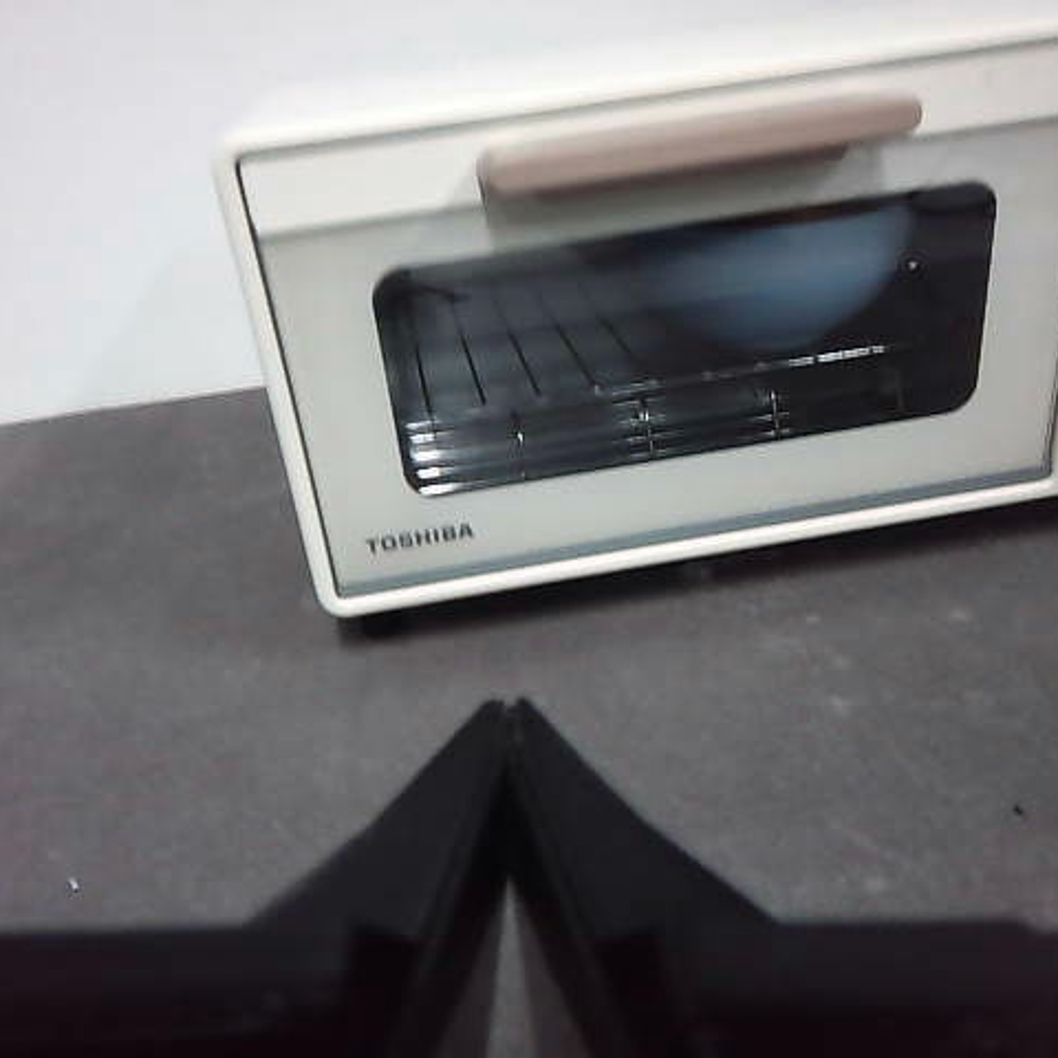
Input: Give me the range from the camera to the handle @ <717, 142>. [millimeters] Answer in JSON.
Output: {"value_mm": 305}
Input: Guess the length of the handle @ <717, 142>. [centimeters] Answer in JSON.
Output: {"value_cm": 13.6}
